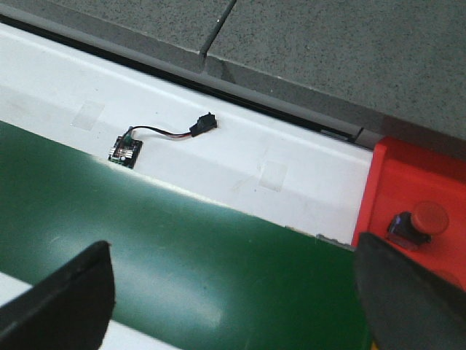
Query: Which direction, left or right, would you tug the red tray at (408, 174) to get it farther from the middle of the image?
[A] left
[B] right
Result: [B] right
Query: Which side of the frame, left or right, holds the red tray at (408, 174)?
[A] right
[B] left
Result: [A] right
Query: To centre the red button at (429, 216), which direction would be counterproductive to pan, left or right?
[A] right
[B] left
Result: [B] left
